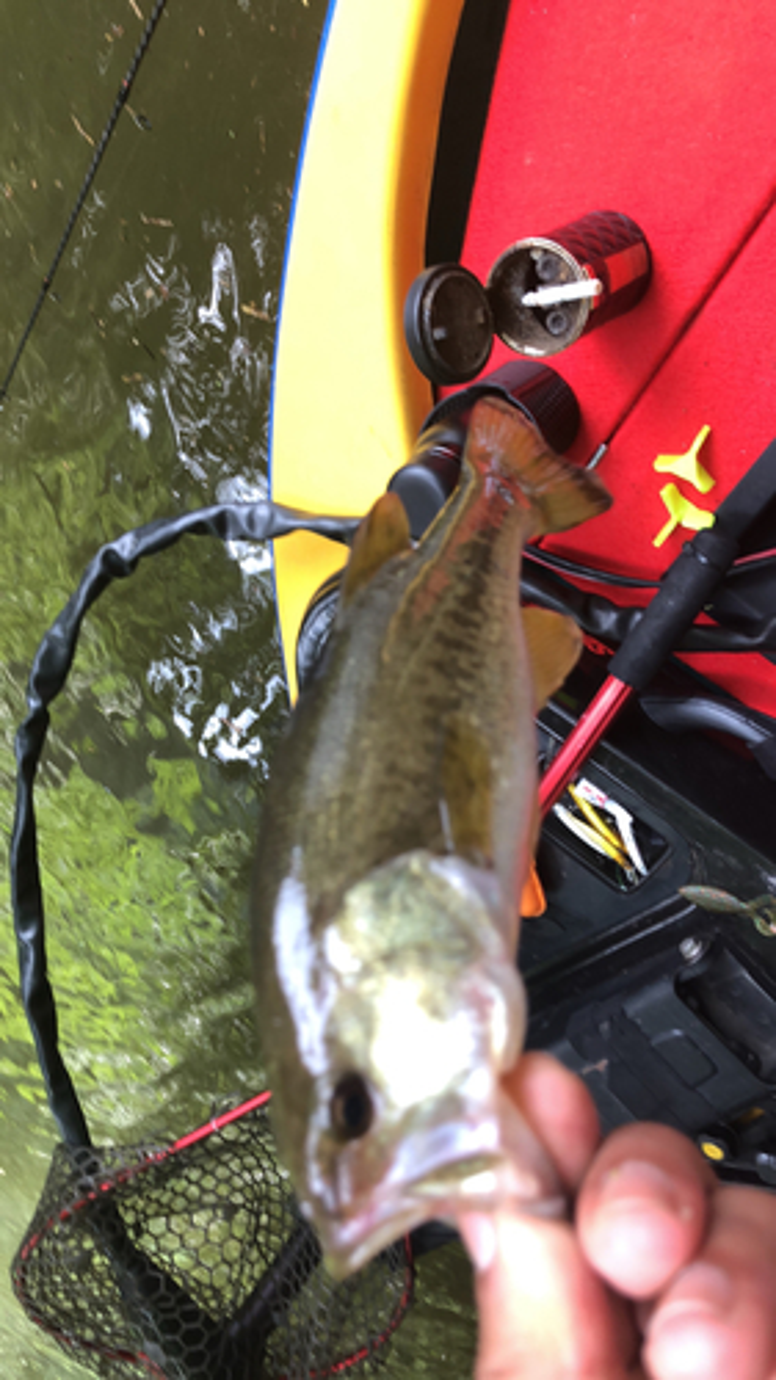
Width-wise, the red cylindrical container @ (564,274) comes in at 6.2 centimeters.
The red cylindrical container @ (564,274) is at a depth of 55.5 centimeters.
